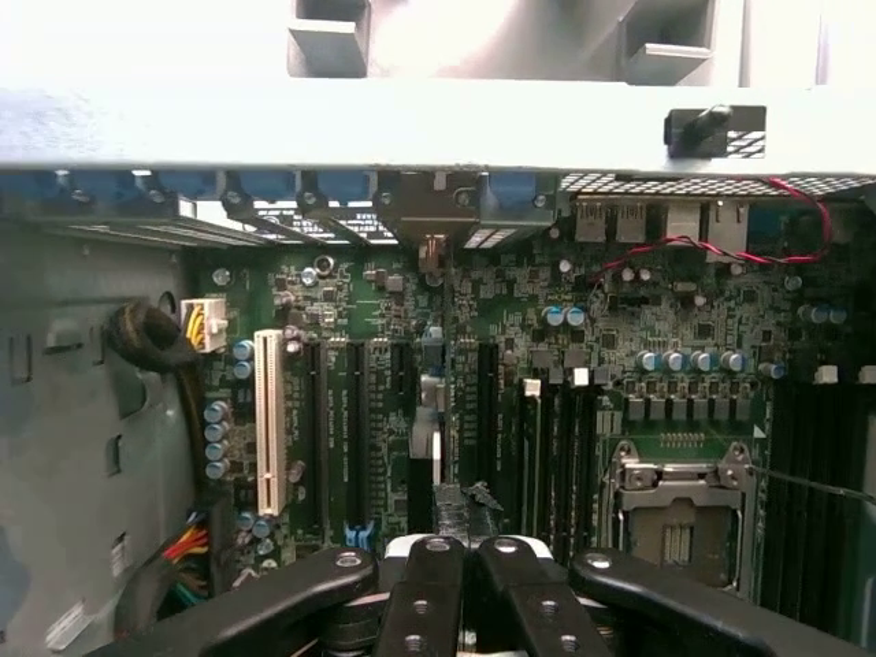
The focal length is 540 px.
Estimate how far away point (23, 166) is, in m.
0.103
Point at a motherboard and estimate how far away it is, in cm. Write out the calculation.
Location: (576, 377)
Endpoints: (208, 395), (774, 400)
Size in the image = √((774 - 208)² + (400 - 395)²) = 566 px
Real size ≈ 27.3 cm
Distance = focal length · real size / size in the image = 540 · 27.3 / 566 = 26.0 cm
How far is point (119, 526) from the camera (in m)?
0.203
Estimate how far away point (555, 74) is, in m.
0.261
